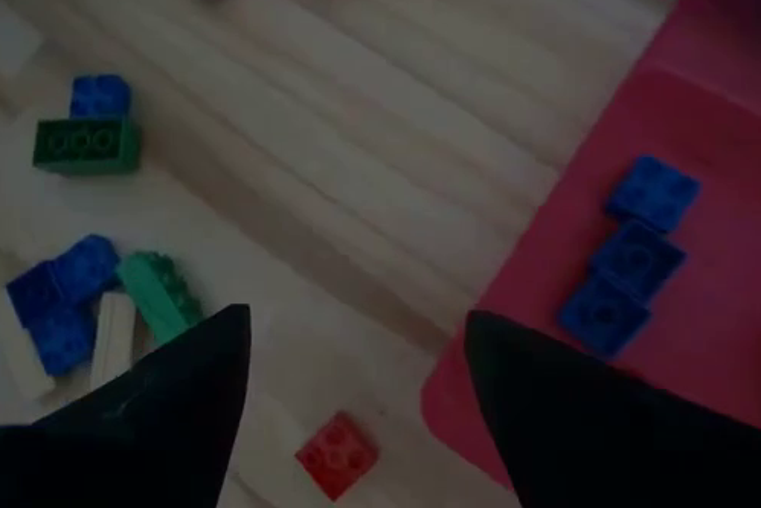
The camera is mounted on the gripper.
1. Tell me if the fingertips are on the left or right side of the smooth blue block at (84, 267) as seen in the image.
Right.
2. Relative to the photo, should the smooth blue block at (84, 267) be pushed down or up so it arrives at the pink tray at (703, 109)?
Up.
3. The small blue brick at (656, 192) right or left of gripper?
Right.
4. With the pink tray at (703, 109) as reference, answer right or left: where is the smooth blue block at (84, 267) in the image?
Left.
5. Should the small blue brick at (656, 192) go down or up in the frame in order to reach the pink tray at (703, 109)?
Up.
